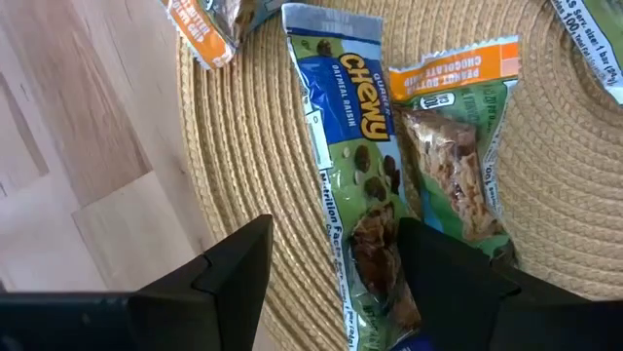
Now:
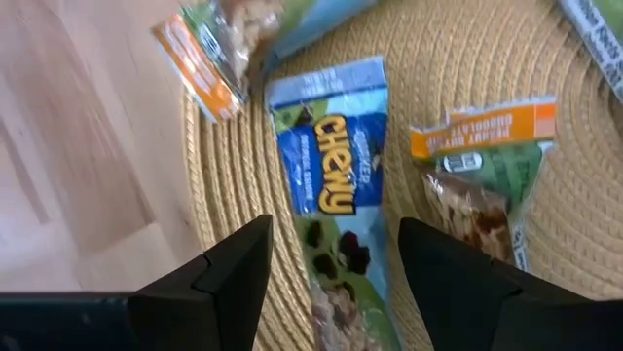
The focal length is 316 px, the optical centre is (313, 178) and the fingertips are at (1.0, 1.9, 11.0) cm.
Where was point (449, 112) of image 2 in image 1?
[424, 57]
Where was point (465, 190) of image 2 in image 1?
[439, 124]
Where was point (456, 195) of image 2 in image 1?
[431, 129]
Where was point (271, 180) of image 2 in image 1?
[261, 129]
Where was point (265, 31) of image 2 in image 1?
out of view
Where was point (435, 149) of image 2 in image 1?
[412, 89]
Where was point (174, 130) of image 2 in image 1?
[172, 83]
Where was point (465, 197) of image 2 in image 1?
[439, 130]
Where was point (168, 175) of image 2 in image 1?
[164, 127]
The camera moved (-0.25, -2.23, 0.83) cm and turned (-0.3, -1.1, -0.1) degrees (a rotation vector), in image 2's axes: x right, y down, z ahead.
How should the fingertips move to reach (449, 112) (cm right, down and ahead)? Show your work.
Same point in image 1: (424, 57)
Lens distortion: small
With the camera's turn undone = (424, 57) rotated by (0.3, 1.1, 0.1) degrees = (431, 54)
Disparity in y = 54 - 112 = -58 px
Pixels from centre = 54 - 178 = -124 px
Depth = (focal length * move down - pixels from centre * move ahead) / disparity = (316 * (-2.23) - (-124) * 0.83) / (-58) = (-704.68 - (-102.92)) / (-58) = -601.76 / (-58) = 10.4 cm
Right of the camera = (x - centre x) * depth / focal length = (449 - 313) * 10.4 / 316 = 4.5 cm
Down from the camera = (y - centre y) * depth / focal length = (112 - 178) * 10.4 / 316 = -2.2 cm
Offset = (right, down, depth) - fingertips = (4.5, -2.2, 10.4) - (1.0, 1.9, 11.0) = (3.5, -4.1, -0.6) cm
Between the fingers? no
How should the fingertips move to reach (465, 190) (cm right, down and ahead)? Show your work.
Same point in image 1: (439, 124)
Lens distortion: small
With the camera's turn undone = (439, 124) rotated by (0.3, 1.1, 0.1) degrees = (446, 122)
Disparity in y = 122 - 190 = -68 px
Pixels from centre = 122 - 178 = -56 px
Depth = (focal length * move down - pixels from centre * move ahead) / disparity = (316 * (-2.23) - (-56) * 0.83) / (-68) = (-704.68 - (-46.48)) / (-68) = -658.2 / (-68) = 9.7 cm
Right of the camera = (x - centre x) * depth / focal length = (465 - 313) * 9.7 / 316 = 4.7 cm
Down from the camera = (y - centre y) * depth / focal length = (190 - 178) * 9.7 / 316 = 0.4 cm
Offset = (right, down, depth) - fingertips = (4.7, 0.4, 9.7) - (1.0, 1.9, 11.0) = (3.7, -1.5, -1.3) cm
Between the fingers? no
